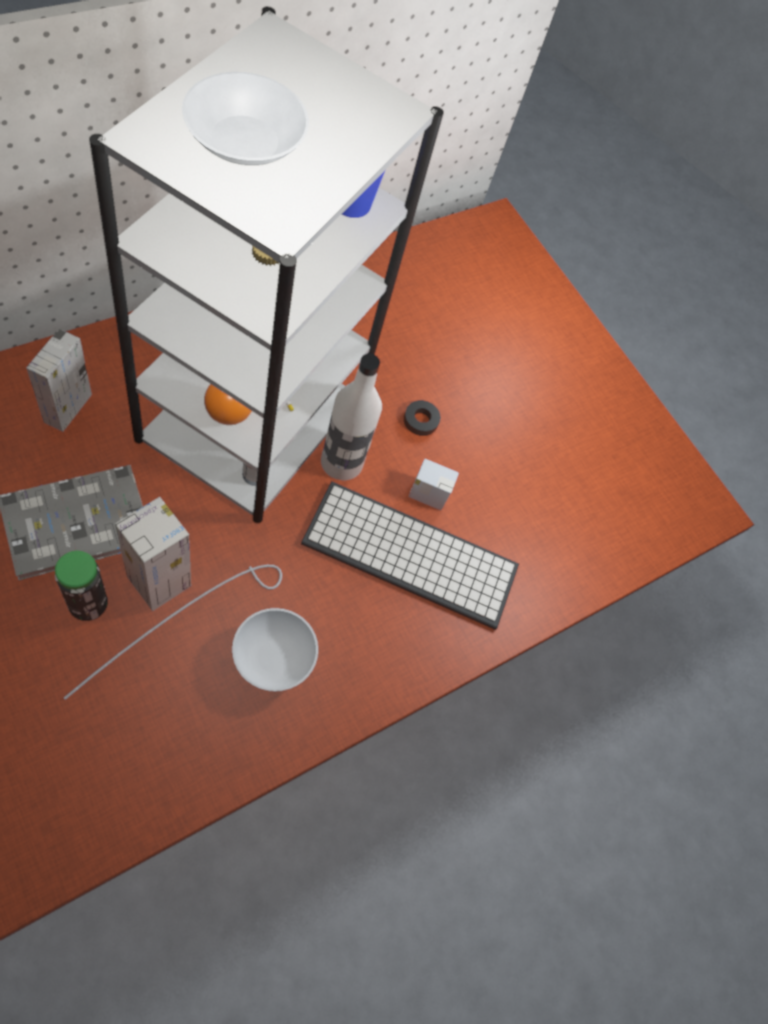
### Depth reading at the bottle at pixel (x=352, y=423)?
About 4.4 feet.

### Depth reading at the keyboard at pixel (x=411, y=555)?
About 4.8 feet.

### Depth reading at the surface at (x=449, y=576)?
About 4.7 feet.

